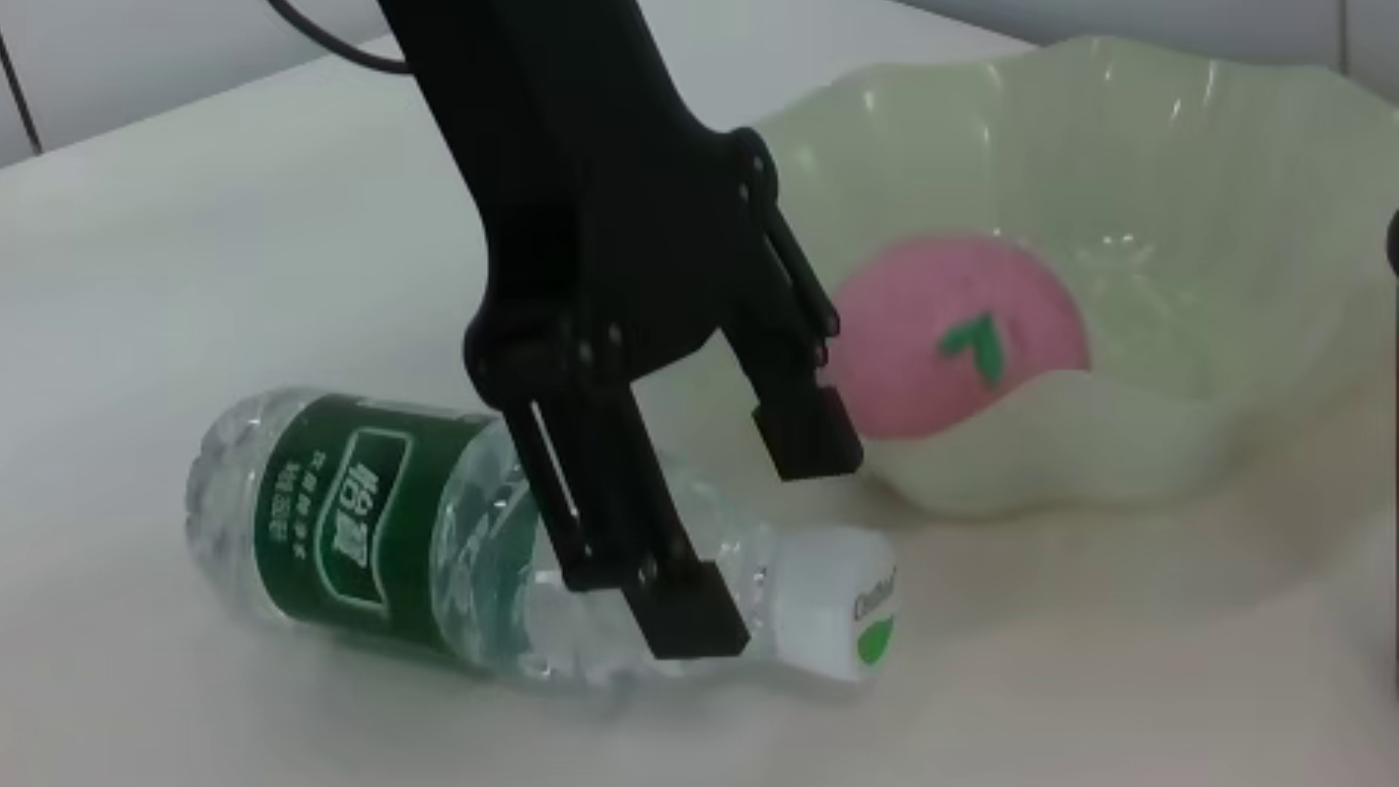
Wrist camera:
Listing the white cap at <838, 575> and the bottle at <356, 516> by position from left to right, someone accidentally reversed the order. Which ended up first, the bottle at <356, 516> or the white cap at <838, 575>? the white cap
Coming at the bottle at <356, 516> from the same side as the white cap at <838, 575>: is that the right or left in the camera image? right
